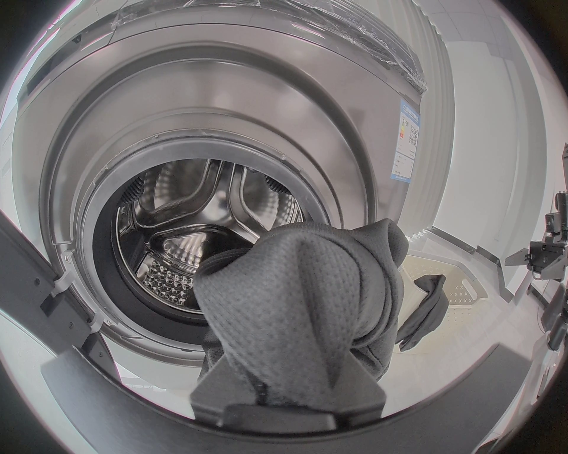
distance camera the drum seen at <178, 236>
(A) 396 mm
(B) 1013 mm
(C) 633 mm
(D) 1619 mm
(A) 396 mm
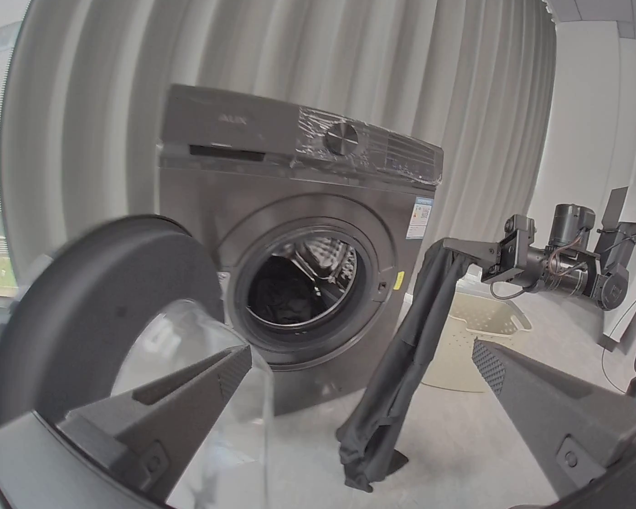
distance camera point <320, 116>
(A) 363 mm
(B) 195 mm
(A) 363 mm
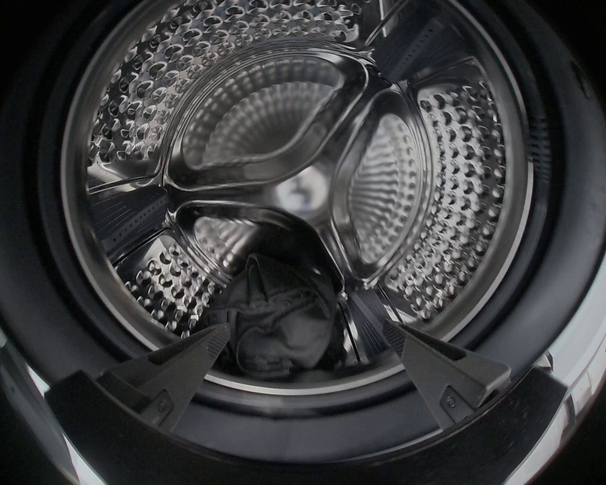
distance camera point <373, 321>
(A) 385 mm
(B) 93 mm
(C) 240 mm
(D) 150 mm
(C) 240 mm
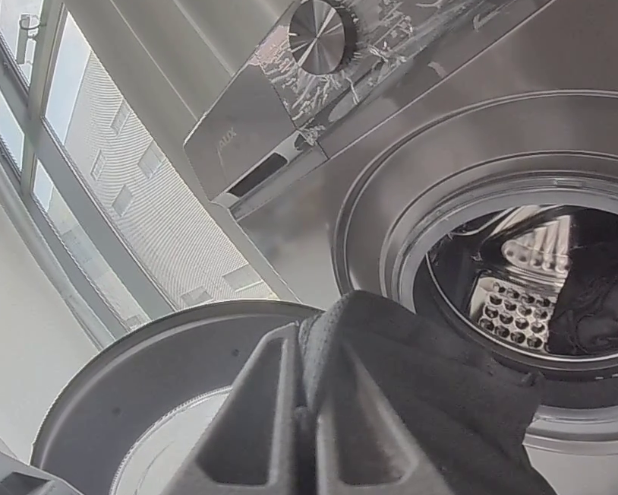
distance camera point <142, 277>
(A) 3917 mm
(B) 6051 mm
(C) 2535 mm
(C) 2535 mm
